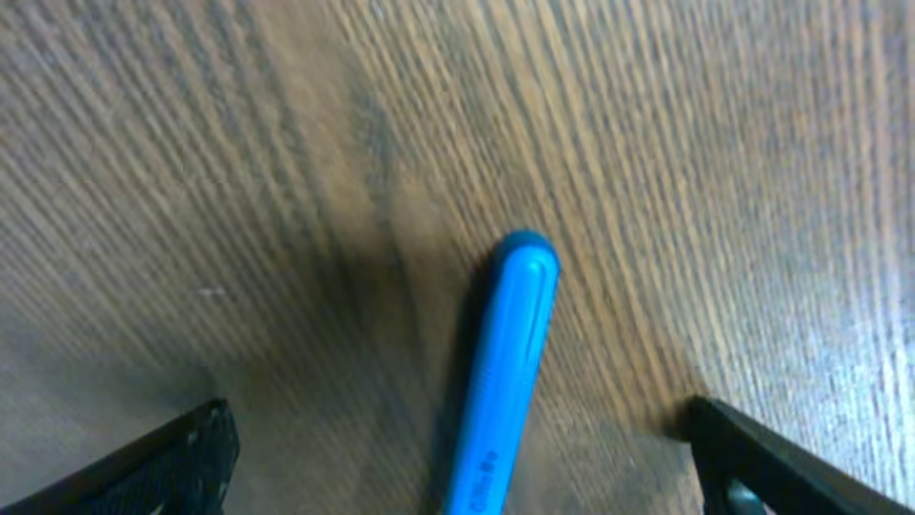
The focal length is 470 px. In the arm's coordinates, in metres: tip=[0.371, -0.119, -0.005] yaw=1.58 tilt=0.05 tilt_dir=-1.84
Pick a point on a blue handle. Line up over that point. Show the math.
Blue handle: at (503, 358)
Going straight down, the gripper lands at: (452, 426)
Error right in the picture ≈ 0.010 m
Error up in the picture ≈ 0.021 m
Picture right, in the arm's axes = (cos(yaw), sin(yaw)) = (cos(1.58), sin(1.58)) = (-0.009, 1.000)
Picture up, in the arm's axes = (-sin(yaw), cos(yaw)) = (-1.000, -0.009)
Move = error right · picture right + error up · picture up = 0.010 · (-0.009, 1.000) + 0.021 · (-1.000, -0.009) = (-0.021, 0.010) m
Goal = tip + move = (0.371, -0.119) + (-0.021, 0.010) = (0.350, -0.109) m
Distance to move = √((-0.021)² + 0.010²) = 0.023 m
Lined up already (within 0.02 m)? 0.023 ≥ 0.02, so no
